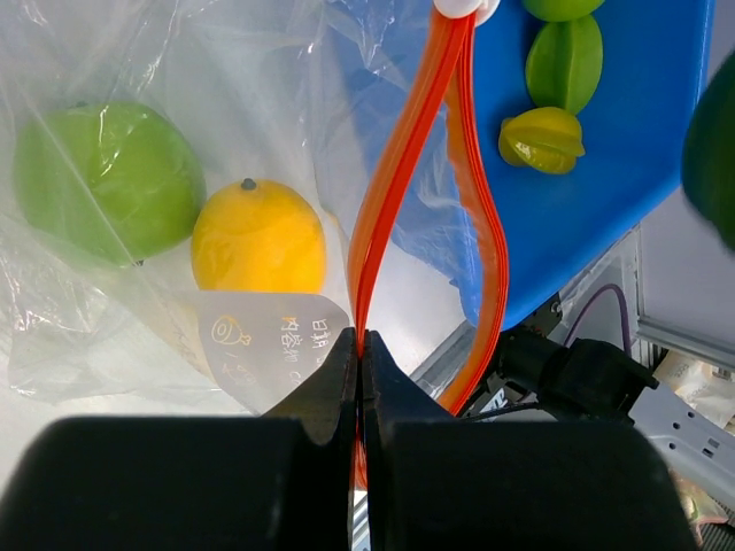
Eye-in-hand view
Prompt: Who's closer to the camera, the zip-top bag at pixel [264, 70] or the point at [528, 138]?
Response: zip-top bag at pixel [264, 70]

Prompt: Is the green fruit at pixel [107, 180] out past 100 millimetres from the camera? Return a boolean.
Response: true

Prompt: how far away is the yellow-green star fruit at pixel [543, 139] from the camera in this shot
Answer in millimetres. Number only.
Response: 402

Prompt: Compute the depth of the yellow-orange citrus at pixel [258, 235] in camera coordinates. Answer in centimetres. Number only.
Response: 22.6

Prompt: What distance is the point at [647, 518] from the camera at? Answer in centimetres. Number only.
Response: 2.9

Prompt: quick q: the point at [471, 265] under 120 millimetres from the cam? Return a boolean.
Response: false

